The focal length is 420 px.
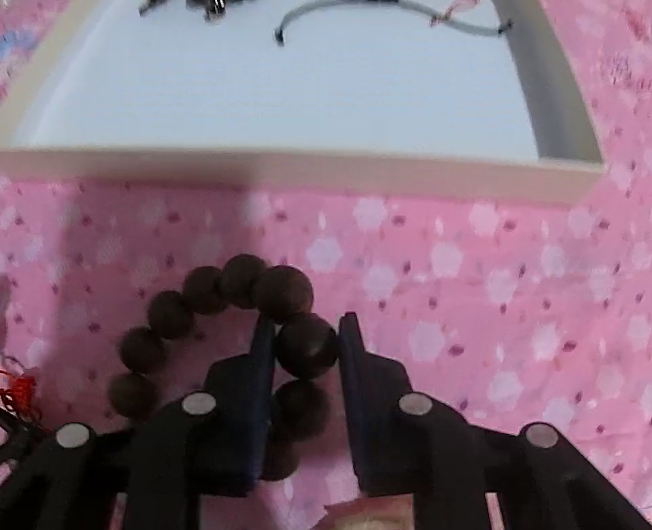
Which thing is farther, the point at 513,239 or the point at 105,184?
the point at 105,184

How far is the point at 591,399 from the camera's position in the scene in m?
0.146

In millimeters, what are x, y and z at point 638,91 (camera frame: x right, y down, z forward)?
(204, -102, 196)

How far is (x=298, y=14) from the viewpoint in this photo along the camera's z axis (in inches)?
9.47

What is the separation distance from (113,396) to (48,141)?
174 millimetres

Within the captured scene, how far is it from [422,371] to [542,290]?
65 millimetres

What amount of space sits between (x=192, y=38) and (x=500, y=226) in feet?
0.729

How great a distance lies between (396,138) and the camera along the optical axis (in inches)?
7.85

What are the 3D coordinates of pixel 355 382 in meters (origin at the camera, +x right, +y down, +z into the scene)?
(0.006, 0.026, 0.089)

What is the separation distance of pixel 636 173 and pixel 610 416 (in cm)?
12.9

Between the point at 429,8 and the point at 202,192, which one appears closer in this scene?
the point at 202,192

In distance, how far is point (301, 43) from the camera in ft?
0.749

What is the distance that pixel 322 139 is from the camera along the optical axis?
0.202 metres

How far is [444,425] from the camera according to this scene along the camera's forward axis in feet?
0.237

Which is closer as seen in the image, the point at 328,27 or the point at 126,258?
the point at 126,258

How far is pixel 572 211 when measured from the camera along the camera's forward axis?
17.9cm

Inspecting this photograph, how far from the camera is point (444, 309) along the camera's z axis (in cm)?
16.7

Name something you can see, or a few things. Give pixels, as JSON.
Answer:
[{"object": "dark bracelet", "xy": [202, 307]}]
